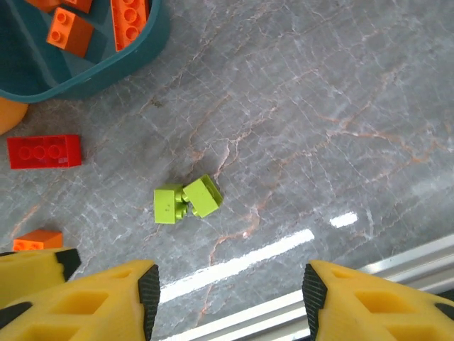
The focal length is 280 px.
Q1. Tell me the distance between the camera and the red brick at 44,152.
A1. Approximately 27.2cm

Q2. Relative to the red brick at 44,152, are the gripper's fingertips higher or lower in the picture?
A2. Lower

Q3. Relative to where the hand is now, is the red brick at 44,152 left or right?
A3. Left

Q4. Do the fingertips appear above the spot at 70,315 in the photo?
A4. Yes

